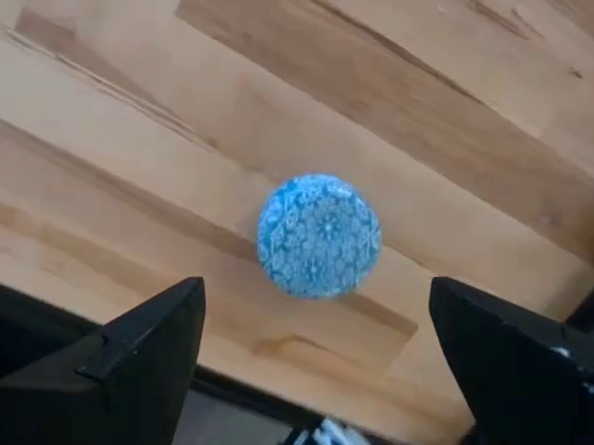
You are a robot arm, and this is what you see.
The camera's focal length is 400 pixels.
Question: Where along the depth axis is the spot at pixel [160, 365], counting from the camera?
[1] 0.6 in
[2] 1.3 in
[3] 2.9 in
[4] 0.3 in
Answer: [3] 2.9 in

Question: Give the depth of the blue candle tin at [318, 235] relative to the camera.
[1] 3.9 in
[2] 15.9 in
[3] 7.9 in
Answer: [3] 7.9 in

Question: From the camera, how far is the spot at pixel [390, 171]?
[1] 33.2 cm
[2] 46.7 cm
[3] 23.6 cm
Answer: [3] 23.6 cm

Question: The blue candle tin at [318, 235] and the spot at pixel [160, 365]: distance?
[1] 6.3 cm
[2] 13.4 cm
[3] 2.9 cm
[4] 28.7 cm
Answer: [2] 13.4 cm

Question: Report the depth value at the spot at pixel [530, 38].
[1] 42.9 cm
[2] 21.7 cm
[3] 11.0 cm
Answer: [2] 21.7 cm

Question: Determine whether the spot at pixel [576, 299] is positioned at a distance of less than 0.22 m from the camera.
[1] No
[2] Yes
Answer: [1] No

